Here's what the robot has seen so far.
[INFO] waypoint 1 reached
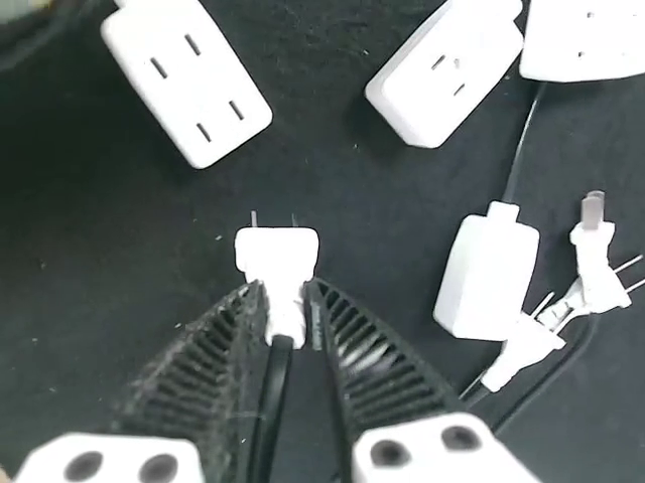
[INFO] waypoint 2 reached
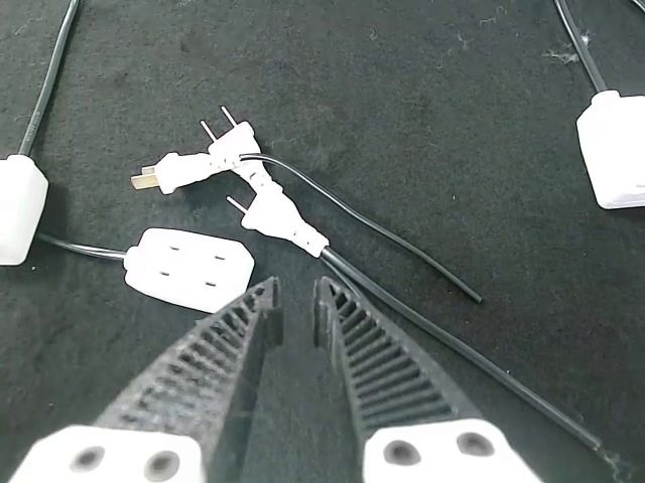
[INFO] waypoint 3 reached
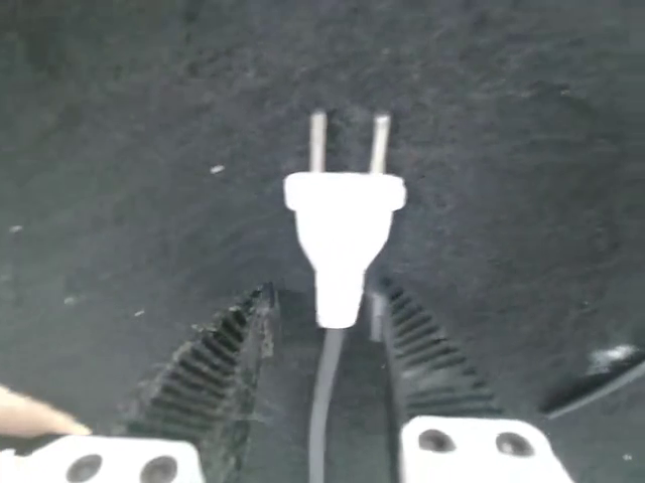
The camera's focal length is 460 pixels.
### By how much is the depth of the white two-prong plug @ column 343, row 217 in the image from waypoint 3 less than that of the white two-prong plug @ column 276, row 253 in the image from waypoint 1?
3.4 centimetres.

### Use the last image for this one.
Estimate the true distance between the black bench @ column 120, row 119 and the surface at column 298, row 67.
3.9 centimetres.

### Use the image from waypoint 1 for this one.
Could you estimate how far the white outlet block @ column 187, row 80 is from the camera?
13.6 centimetres.

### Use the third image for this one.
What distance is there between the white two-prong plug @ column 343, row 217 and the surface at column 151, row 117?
4.6 centimetres.

